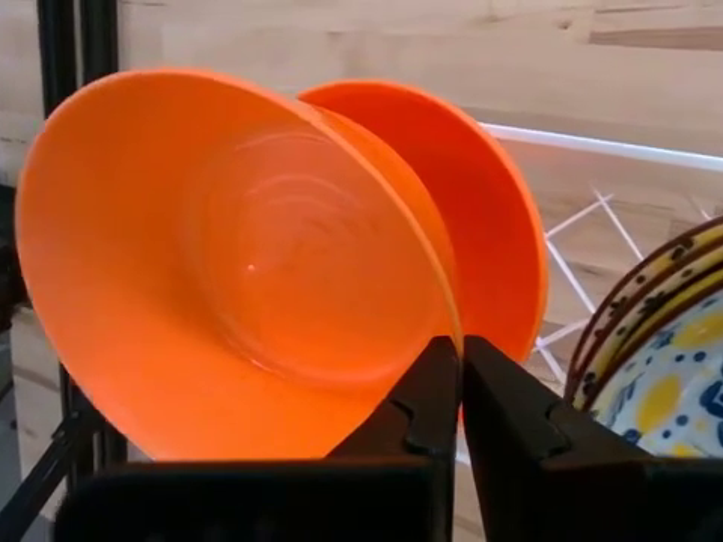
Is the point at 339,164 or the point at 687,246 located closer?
the point at 687,246

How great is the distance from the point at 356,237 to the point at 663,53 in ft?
0.79

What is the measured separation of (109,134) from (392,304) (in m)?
0.09

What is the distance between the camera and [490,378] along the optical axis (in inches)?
3.12

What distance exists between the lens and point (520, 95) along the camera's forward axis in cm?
30.5

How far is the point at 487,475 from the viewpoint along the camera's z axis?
7.7 cm

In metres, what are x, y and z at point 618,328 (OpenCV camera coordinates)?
(0.065, 0.015, 0.117)

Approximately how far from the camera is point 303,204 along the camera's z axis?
0.15 meters

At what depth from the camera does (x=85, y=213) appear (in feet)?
0.47

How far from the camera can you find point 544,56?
11.56 inches

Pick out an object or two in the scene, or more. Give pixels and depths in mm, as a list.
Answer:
- top orange bowl [228, 258]: 166 mm

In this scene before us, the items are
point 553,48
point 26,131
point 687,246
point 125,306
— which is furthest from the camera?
point 26,131

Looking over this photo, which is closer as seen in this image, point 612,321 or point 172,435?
point 612,321

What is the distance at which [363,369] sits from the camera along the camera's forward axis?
0.16m

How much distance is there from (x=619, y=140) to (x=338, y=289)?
22.4 centimetres

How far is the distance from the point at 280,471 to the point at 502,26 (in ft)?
1.09

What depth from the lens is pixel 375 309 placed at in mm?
152

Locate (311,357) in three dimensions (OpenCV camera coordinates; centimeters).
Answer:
(-1.6, 2.9, 16.8)
